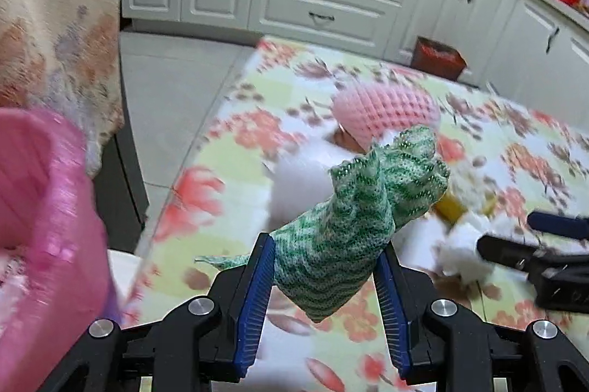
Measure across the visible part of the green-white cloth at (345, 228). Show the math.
Actual size: about 7.7 cm
Edges: (284, 294), (434, 135)
Size in the image = sqrt((434 - 284)^2 + (294 - 135)^2) = 219 px
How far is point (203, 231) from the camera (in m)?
0.235
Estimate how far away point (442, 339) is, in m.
0.067
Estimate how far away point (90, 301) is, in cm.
13.3
